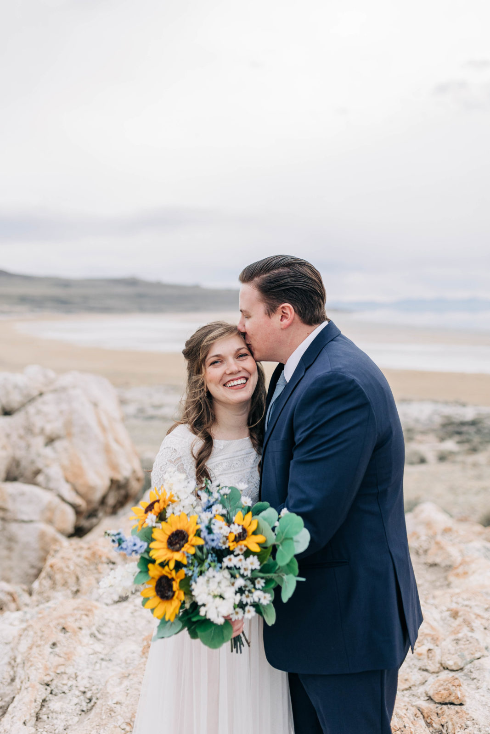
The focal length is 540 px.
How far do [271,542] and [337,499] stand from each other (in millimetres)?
343

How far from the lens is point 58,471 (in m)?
7.45

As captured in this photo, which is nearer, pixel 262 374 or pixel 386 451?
pixel 386 451

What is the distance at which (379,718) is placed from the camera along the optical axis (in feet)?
8.20

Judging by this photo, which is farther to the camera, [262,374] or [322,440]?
[262,374]

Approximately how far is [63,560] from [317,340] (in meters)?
3.90

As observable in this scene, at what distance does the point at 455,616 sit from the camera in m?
4.09

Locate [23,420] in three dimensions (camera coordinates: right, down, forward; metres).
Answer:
(-3.28, 0.79, 7.98)

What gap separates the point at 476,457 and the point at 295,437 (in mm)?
15005

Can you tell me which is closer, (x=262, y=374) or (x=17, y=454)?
(x=262, y=374)

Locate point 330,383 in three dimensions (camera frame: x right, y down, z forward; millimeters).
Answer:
(374, 73, 2346)

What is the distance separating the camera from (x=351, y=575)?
8.01 ft

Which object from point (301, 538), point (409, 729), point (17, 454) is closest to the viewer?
point (301, 538)

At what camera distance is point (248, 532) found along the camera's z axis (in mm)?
2068

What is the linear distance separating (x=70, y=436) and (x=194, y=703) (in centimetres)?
569

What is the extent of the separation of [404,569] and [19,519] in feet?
18.3

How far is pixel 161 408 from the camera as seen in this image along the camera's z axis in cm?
2408

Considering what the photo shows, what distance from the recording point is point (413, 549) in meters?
5.81

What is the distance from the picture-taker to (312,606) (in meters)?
2.46

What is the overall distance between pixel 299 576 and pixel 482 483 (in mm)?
11781

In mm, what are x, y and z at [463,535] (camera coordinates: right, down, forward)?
(2455, 1890, 6043)

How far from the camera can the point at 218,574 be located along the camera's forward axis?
1.96m

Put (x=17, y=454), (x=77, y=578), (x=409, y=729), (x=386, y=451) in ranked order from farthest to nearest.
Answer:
1. (x=17, y=454)
2. (x=77, y=578)
3. (x=409, y=729)
4. (x=386, y=451)
